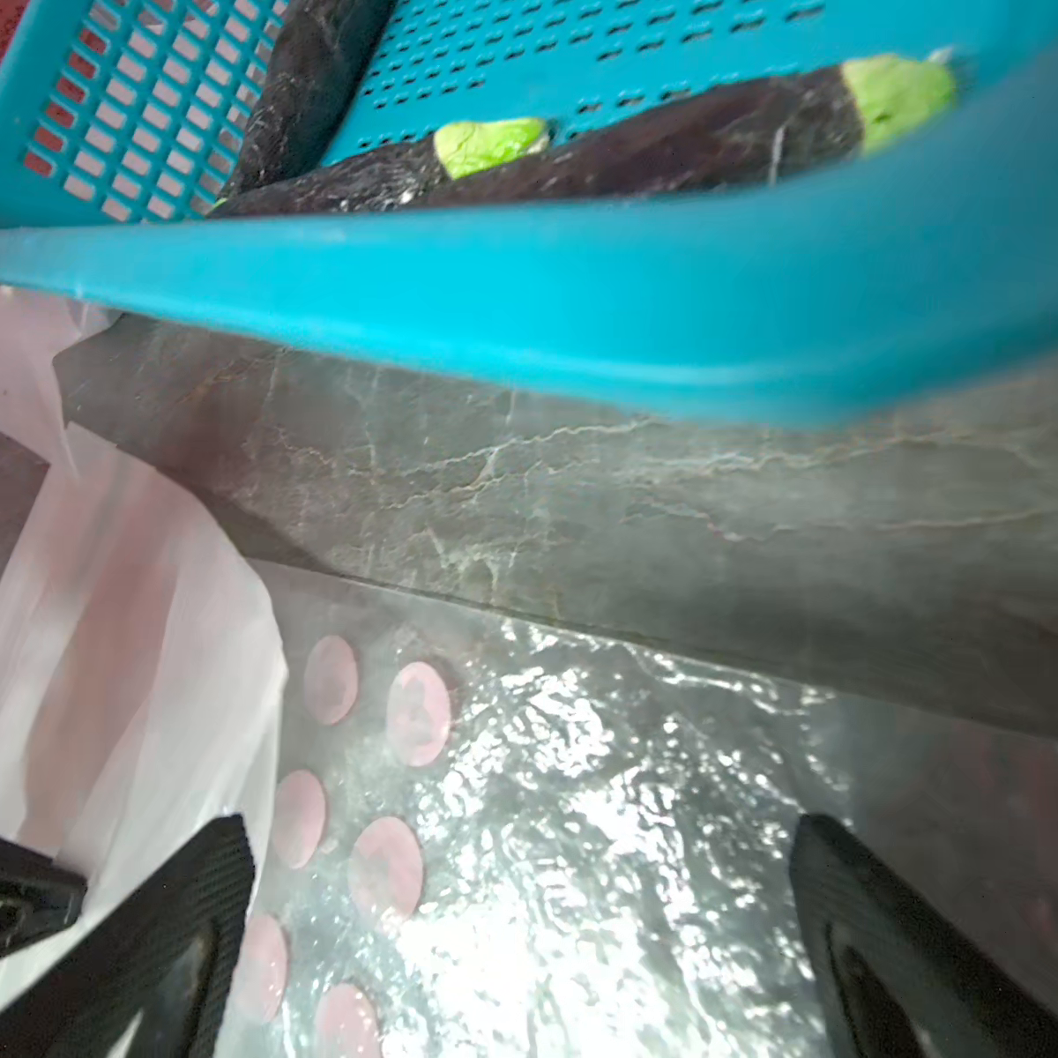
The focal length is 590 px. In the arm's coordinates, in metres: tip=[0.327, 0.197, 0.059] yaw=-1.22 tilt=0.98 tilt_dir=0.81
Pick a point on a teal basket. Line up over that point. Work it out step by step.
Teal basket: pixel (91, 160)
Going straight down, the gripper lands at: (635, 833)
Error right in the image ≈ -0.189 m
Error up in the image ≈ 0.230 m
Image right, in the arm's axes = (cos(yaw), sin(yaw)) = (cos(-1.22), sin(-1.22)) = (0.344, -0.939)
Image up, in the arm's axes = (-sin(yaw), cos(yaw)) = (0.939, 0.344)
Move = error right · image right + error up · image up = -0.189 · (0.344, -0.939) + 0.230 · (0.939, 0.344) = (0.151, 0.257) m
Goal = tip + move = (0.327, 0.197) + (0.151, 0.257) = (0.478, 0.454) m
Length of the move = √(0.151² + 0.257²) = 0.298 m
Lined up before the move (within 0.02 m)? 0.298 ≥ 0.02, so no
